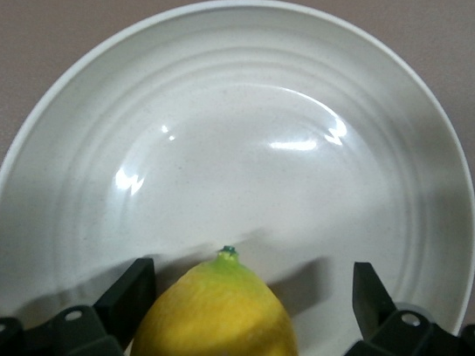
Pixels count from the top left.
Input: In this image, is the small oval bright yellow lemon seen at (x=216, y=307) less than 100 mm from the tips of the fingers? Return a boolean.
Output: True
